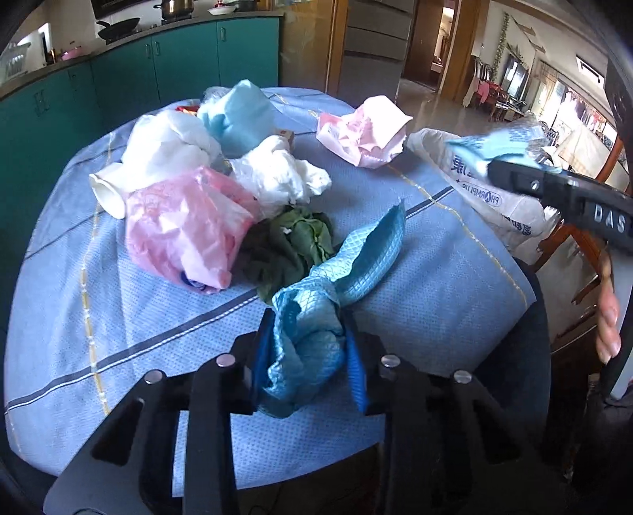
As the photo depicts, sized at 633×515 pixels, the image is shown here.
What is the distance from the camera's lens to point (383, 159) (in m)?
0.213

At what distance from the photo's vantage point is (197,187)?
0.115m

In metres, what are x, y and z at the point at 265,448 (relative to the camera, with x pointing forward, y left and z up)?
(0.092, 0.021, -0.096)

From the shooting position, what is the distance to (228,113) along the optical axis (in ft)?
0.503

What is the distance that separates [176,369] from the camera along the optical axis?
0.373 feet

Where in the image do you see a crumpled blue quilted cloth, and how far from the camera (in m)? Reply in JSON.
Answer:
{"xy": [336, 277], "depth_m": 0.130}

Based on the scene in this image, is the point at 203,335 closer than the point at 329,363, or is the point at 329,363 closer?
the point at 329,363

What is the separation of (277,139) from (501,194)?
507 millimetres

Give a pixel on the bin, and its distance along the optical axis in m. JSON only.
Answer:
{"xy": [495, 198], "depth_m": 0.412}

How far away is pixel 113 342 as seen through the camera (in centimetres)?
11.5

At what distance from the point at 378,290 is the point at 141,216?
5.74 inches

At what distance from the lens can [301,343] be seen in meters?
0.105

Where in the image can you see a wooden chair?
(589, 248)

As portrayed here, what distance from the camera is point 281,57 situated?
4.330ft

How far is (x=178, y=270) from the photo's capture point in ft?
0.426

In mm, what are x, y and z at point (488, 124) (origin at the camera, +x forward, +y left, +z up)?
(2482, -2733, 1962)

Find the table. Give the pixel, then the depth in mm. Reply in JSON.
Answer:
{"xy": [119, 317], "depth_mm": 126}

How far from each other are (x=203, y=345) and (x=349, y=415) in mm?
90

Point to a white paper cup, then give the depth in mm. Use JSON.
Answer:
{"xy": [105, 190], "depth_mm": 152}

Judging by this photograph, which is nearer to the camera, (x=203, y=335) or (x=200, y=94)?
(x=203, y=335)

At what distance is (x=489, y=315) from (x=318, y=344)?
142mm

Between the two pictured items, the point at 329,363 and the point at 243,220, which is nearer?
the point at 329,363
